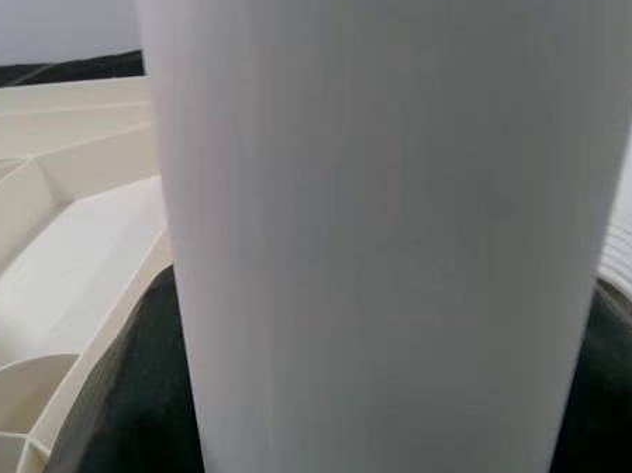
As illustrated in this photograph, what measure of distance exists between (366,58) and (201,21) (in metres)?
0.015

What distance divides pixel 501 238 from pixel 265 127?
2.4cm

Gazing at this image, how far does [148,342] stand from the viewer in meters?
0.065

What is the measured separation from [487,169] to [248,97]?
0.022 meters

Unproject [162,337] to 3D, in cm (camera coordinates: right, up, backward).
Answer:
(-1.8, -1.2, -6.6)

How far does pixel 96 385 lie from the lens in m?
0.064

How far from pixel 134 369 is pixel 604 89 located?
5.4 cm

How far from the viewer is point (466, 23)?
0.044m

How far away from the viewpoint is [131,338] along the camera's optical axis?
0.221 ft

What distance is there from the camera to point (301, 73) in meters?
0.045

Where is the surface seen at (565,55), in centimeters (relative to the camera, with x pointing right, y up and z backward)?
(2.1, 1.5, -4.7)

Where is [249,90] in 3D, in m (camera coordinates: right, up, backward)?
(-0.006, 0.012, -0.048)

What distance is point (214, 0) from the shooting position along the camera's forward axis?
4.6cm

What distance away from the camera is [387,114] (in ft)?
0.153

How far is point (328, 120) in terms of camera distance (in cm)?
4.7

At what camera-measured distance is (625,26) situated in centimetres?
4.9
